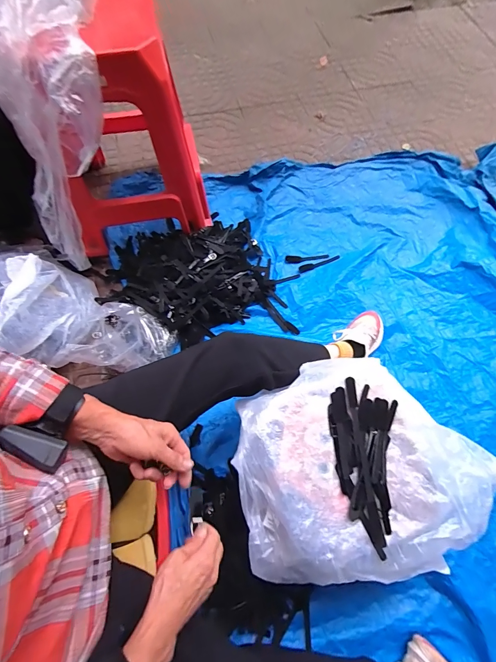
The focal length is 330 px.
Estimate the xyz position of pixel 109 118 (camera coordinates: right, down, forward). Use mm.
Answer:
(-422, -647, 1000)

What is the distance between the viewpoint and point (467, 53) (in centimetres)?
162.6

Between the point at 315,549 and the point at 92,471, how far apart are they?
35.2cm

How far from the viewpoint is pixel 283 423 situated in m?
0.582

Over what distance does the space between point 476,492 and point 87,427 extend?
2.015ft

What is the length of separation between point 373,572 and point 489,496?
235 millimetres

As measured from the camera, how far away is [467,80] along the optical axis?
5.059 feet

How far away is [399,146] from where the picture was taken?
1315 mm

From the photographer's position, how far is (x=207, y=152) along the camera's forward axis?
1.272 m

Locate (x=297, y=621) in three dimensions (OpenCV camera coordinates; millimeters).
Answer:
(102, 596, 674)

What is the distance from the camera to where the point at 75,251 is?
2.827 feet

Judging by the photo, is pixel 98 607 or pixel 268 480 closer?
pixel 98 607

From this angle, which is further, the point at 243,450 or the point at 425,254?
the point at 425,254

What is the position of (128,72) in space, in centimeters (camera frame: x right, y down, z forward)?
(-24.1, -52.2, 66.2)

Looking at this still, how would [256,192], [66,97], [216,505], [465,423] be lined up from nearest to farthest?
[66,97] < [216,505] < [465,423] < [256,192]

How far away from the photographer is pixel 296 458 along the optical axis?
1.851 ft

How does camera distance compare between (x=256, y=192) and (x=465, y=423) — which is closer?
(x=465, y=423)

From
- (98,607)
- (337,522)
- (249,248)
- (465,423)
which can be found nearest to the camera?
(98,607)

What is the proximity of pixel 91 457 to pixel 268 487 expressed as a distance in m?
0.286

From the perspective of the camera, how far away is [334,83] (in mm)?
1460

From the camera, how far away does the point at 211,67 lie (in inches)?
54.76

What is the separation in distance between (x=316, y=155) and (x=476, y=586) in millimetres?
1346

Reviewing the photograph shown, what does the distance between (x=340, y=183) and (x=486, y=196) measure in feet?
1.641
